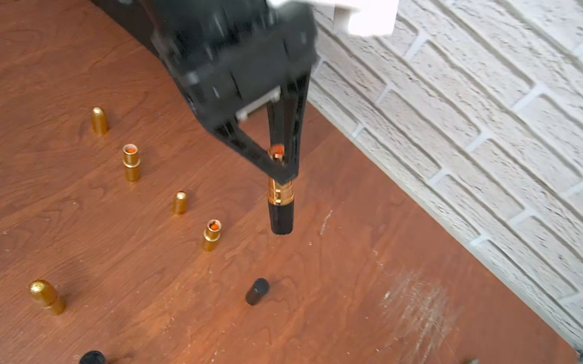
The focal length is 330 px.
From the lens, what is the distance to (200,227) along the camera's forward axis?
0.46m

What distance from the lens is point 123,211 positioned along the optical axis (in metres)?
0.43

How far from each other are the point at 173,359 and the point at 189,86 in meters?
0.32

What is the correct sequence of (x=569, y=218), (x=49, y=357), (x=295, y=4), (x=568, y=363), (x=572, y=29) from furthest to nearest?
1. (x=568, y=363)
2. (x=569, y=218)
3. (x=572, y=29)
4. (x=49, y=357)
5. (x=295, y=4)

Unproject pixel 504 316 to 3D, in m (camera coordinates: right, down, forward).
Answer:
(0.374, 0.223, 0.555)

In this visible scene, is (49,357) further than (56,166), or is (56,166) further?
(56,166)

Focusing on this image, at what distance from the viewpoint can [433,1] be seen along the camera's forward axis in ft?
1.63

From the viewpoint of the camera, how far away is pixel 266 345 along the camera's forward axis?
0.41 meters

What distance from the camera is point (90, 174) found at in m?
0.45

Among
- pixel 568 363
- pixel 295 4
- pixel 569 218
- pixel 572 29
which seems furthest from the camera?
pixel 568 363

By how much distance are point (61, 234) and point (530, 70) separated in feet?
2.10

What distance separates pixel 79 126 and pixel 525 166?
0.67 m

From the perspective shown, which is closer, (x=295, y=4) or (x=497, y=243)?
(x=295, y=4)

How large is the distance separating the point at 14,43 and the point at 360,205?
1.891 ft

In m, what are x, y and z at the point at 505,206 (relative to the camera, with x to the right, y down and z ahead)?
(0.377, 0.043, 0.571)

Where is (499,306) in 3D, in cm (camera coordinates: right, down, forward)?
(37.1, 20.8, 56.4)

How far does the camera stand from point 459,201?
61.6 cm

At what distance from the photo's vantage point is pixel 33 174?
1.381 ft

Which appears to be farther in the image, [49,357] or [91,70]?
[91,70]

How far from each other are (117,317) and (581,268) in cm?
71.3

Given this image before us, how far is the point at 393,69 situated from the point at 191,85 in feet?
1.63

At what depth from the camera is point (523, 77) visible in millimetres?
469

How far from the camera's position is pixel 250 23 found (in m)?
0.16
